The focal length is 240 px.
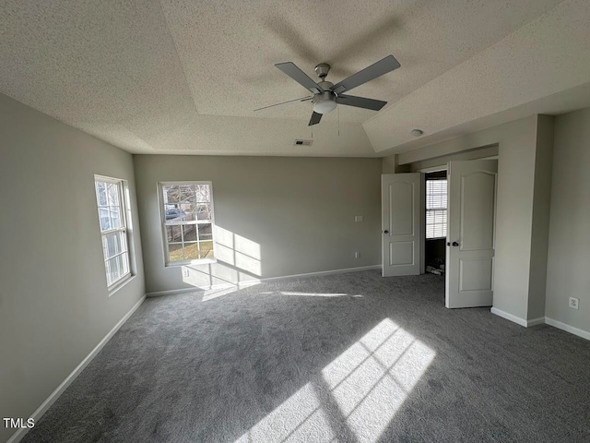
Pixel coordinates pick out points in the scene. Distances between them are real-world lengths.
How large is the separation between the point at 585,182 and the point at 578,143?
0.40 metres

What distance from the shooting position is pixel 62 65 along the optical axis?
5.15 feet

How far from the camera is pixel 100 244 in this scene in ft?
8.89

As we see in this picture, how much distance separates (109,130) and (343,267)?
4.29m

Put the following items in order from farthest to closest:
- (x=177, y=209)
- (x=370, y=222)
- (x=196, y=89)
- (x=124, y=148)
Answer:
(x=370, y=222), (x=177, y=209), (x=124, y=148), (x=196, y=89)

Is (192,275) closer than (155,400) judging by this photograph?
No

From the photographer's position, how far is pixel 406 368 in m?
2.09

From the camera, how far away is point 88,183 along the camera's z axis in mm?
2557

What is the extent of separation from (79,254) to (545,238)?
488cm

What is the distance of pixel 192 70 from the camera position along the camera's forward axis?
2.05 m

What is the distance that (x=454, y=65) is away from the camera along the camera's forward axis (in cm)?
211

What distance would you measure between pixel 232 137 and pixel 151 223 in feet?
6.55

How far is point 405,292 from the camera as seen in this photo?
3.81 metres

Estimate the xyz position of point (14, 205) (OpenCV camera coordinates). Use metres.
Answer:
(-1.96, -0.11, 1.66)

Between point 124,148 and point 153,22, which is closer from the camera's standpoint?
point 153,22

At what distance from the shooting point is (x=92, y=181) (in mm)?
2619

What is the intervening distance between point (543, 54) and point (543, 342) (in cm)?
259

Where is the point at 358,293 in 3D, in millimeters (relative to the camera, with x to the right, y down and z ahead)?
(1011, 1159, 3812)

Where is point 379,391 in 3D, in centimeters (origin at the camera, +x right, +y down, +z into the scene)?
(66, 133, 186)

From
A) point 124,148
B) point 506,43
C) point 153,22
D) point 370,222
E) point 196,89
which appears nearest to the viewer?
point 153,22

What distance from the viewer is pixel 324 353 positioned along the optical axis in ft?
7.77

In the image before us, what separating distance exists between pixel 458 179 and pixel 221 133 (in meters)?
3.20

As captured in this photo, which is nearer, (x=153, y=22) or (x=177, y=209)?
(x=153, y=22)
